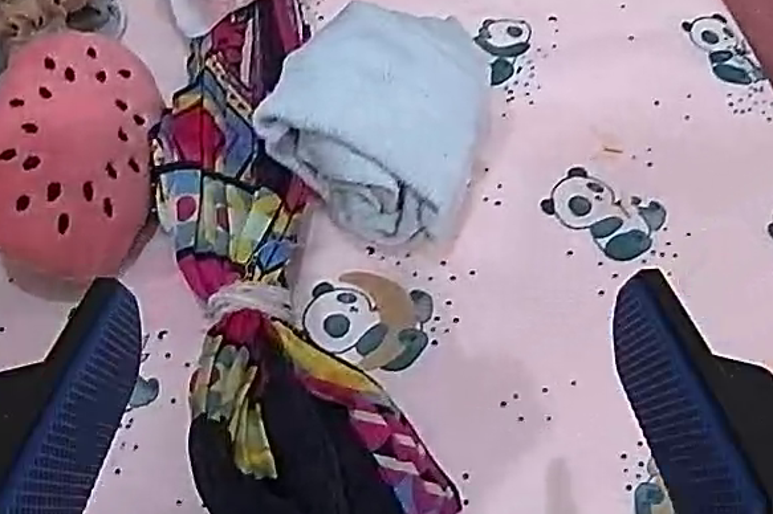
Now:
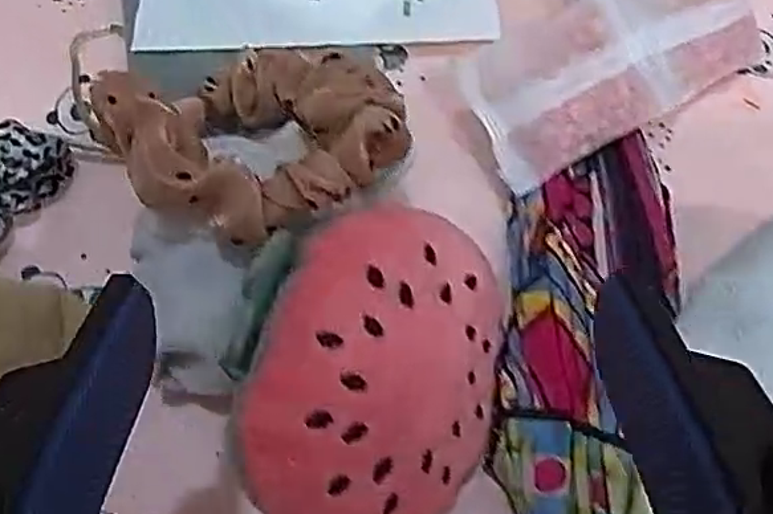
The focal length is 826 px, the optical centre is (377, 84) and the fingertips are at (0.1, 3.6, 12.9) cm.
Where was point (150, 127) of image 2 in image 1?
out of view
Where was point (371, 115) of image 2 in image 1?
out of view
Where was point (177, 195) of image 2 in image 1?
out of view
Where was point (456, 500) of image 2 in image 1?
[137, 246]
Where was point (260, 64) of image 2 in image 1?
out of view
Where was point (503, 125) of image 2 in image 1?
out of view
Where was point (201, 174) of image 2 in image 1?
out of view
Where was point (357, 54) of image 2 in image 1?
out of view
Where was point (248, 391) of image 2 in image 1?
out of view
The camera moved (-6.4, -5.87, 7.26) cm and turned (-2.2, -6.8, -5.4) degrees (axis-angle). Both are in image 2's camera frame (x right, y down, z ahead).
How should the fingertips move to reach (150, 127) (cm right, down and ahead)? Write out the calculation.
In image 1: out of view, so can't triangulate
Estimated depth ≈ 16.7 cm
Right of the camera = (x − centre x) × depth ÷ focal length = (150 − 377) × 16.7 ÷ 826 = -4.6 cm
Down from the camera = (y − centre y) × depth ÷ focal length = (127 − 84) × 16.7 ÷ 826 = 0.9 cm
Offset = (right, down, depth) − fingertips = (-4.6, 0.9, 16.7) − (0.1, 3.6, 12.9) = (-4.7, -2.7, 3.8) cm
If I closed now, would that point be between the fingertips? no
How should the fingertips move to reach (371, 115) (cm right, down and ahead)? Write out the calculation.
In image 1: out of view, so can't triangulate
Estimated depth ≈ 17.3 cm
Right of the camera = (x − centre x) × depth ÷ focal length = (371 − 377) × 17.3 ÷ 826 = -0.1 cm
Down from the camera = (y − centre y) × depth ÷ focal length = (115 − 84) × 17.3 ÷ 826 = 0.6 cm
Offset = (right, down, depth) − fingertips = (-0.1, 0.6, 17.3) − (0.1, 3.6, 12.9) = (-0.2, -3.0, 4.4) cm
If I closed now, would that point be between the fingertips? no
